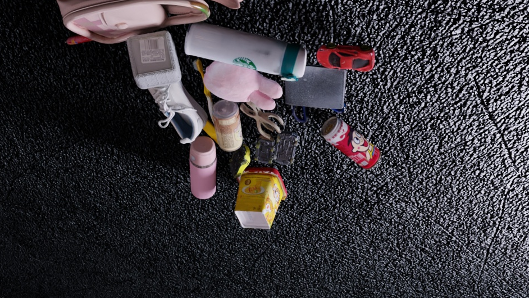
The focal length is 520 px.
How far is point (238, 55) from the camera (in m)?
0.920
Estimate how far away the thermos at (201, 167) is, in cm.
127.3
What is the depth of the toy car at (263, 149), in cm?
119.0
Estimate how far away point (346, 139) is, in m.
1.067
